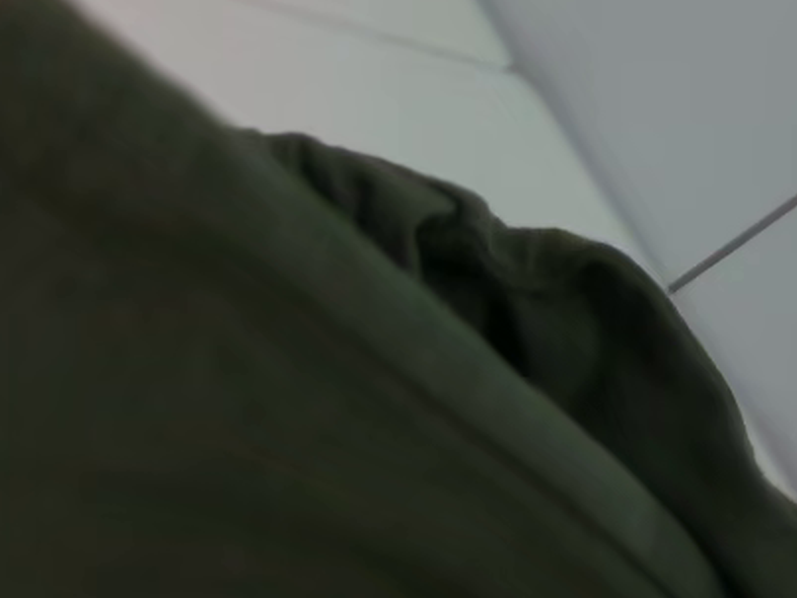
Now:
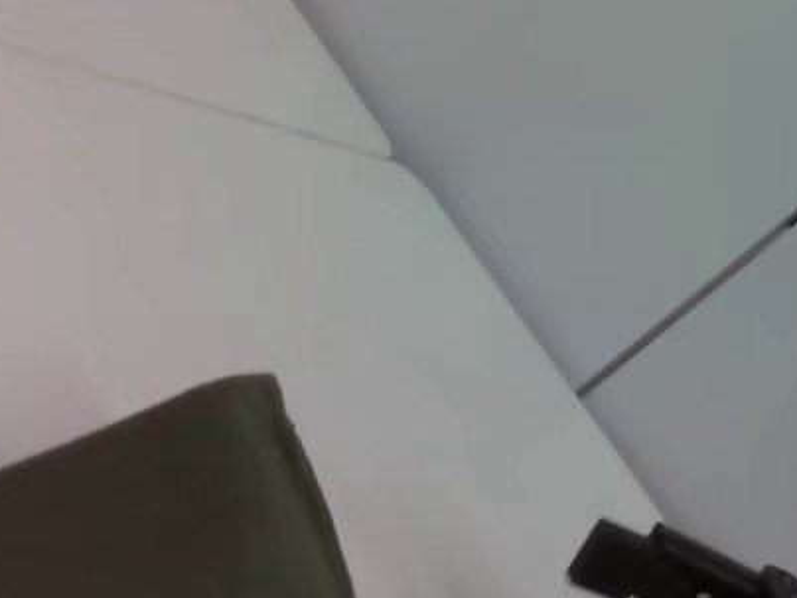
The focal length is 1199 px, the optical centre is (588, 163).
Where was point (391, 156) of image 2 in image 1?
[510, 67]
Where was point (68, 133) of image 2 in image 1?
[255, 56]
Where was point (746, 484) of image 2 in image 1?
out of view
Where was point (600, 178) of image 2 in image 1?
[700, 96]
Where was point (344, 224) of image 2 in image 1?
[472, 132]
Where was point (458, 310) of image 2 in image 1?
[567, 211]
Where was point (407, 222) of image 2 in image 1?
[524, 128]
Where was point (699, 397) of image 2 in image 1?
[778, 299]
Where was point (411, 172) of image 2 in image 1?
[528, 80]
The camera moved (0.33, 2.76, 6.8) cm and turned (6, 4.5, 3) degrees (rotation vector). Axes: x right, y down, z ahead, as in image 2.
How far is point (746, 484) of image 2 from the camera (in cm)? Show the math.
Same point in image 1: out of view, so can't triangulate
Estimated depth ≈ 67.5 cm
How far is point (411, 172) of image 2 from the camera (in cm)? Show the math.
Same point in image 1: (528, 80)
Lens distortion: small
Corrected for the turn = (528, 80) rotated by (-6, -4.5, -3) degrees = (432, 211)
Disparity in y = 211 - 172 = 39 px
Pixels from centre = 211 - 163 = 48 px
Depth = (focal length * move down - pixels from centre * move ahead) / disparity = (1199 * 2.76 - 48 * 6.8) / 39 = (3309.24 - 326.4) / 39 = 2982.84 / 39 = 76.5 cm
